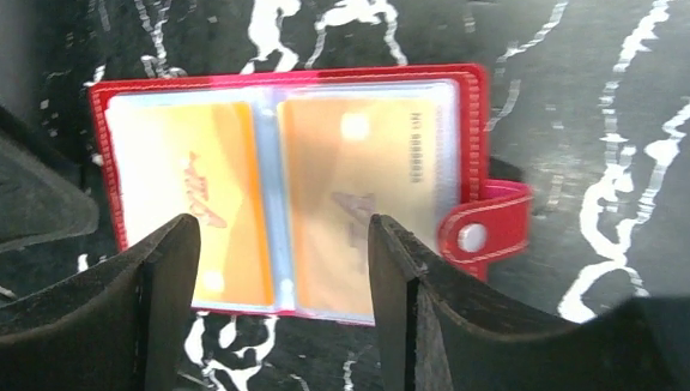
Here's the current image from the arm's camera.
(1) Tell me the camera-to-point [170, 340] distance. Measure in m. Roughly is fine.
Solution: 0.12
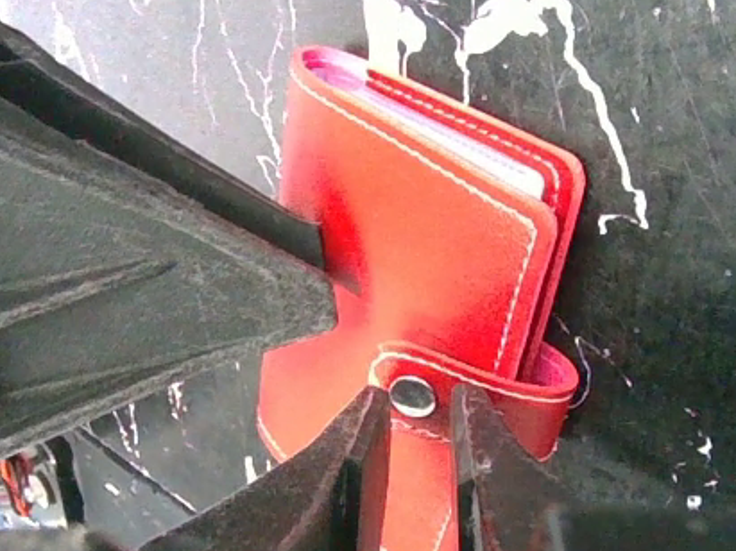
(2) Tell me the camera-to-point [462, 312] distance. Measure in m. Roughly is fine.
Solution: 0.15
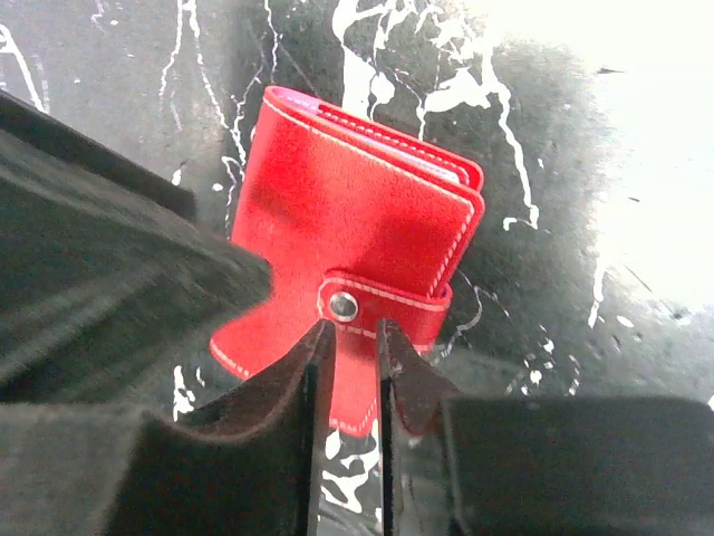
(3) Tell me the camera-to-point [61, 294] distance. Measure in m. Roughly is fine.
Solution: 0.09
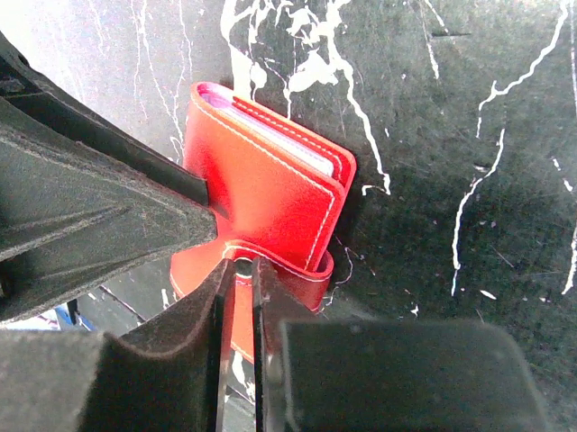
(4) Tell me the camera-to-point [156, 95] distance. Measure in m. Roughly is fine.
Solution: 0.18
